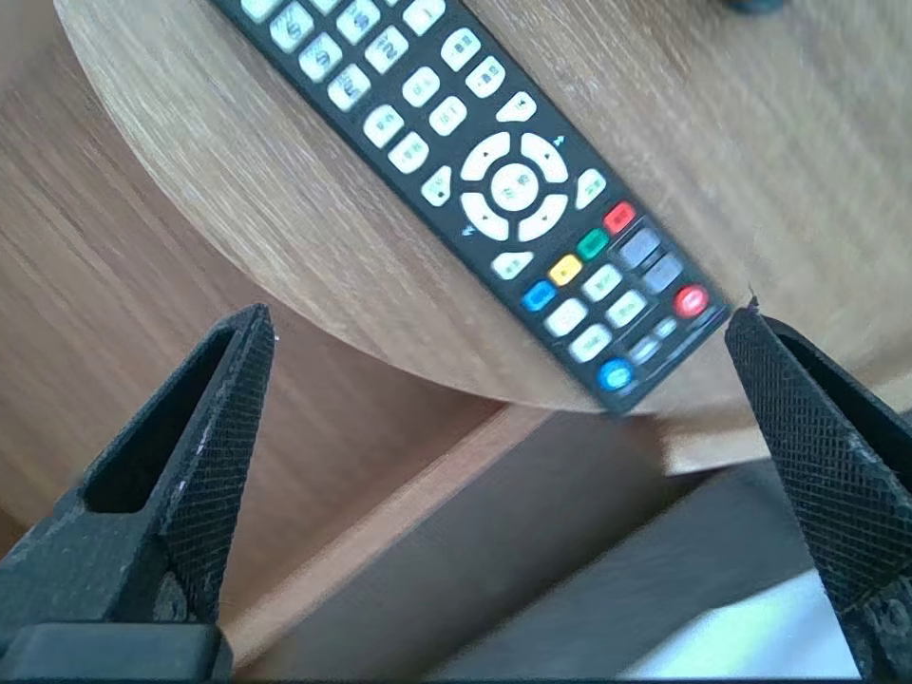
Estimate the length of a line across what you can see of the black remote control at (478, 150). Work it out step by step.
Actual span ≈ 4.8 cm
Endpoints: (415, 211), (540, 91)
Span in pixels = √((540 - 415)² + (211 - 91)²) = 173 px
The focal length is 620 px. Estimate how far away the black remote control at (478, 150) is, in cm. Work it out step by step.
Depth = focal length · actual span / span in pixels = 620 · 4.8 / 173 = 17.2 cm
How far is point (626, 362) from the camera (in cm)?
18.2
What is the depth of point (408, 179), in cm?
17.1
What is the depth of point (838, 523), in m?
0.085
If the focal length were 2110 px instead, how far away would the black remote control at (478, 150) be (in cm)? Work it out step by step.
Depth = focal length · actual span / span in pixels = 2110 · 4.8 / 173 = 58.5 cm
